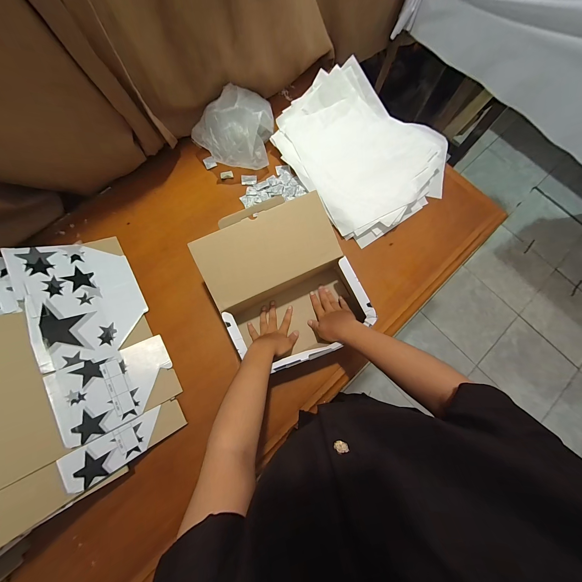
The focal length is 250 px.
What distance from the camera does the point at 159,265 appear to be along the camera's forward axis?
0.604 meters

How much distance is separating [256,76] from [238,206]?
1.048 ft

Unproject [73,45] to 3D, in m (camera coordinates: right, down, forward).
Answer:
(-0.330, -0.372, 0.375)

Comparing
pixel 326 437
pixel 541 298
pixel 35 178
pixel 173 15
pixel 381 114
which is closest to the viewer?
pixel 326 437

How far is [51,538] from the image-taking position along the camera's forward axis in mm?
488

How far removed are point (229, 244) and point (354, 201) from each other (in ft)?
1.159

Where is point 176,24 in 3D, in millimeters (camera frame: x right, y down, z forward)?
(-211, -491, 456)

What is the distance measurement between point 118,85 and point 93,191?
0.957 ft

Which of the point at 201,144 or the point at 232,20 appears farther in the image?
the point at 201,144

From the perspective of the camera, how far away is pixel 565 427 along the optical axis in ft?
3.998

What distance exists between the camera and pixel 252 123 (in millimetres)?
580

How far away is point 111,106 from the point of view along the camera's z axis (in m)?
0.487

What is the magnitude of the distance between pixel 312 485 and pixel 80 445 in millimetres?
457

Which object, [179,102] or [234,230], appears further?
[179,102]

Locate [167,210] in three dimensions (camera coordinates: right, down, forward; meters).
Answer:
(-0.324, -0.211, 0.650)

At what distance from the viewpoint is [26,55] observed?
0.371 m

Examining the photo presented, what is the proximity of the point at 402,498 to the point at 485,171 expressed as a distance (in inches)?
77.52

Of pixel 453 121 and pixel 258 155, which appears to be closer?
pixel 258 155

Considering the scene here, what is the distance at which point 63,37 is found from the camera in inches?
14.38

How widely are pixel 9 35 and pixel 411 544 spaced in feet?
2.451

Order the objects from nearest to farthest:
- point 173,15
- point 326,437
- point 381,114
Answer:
point 326,437, point 173,15, point 381,114

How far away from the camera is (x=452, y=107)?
1.205 m

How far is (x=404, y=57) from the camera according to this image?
4.363 ft
